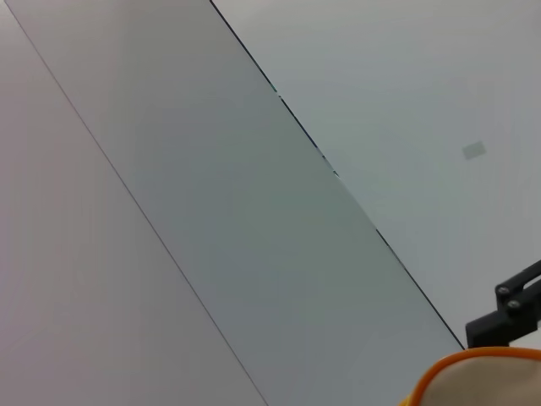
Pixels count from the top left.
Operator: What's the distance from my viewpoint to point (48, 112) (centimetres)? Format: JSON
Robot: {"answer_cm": 57.5}
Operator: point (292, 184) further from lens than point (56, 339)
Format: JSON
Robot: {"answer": true}
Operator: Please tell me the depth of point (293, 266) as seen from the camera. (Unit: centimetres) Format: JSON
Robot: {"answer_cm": 70.3}
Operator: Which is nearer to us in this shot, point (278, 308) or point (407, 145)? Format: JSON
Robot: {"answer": "point (278, 308)"}
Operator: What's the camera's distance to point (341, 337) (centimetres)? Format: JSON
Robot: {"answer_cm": 68.7}
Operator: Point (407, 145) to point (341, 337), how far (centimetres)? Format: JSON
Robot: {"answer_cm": 34.4}
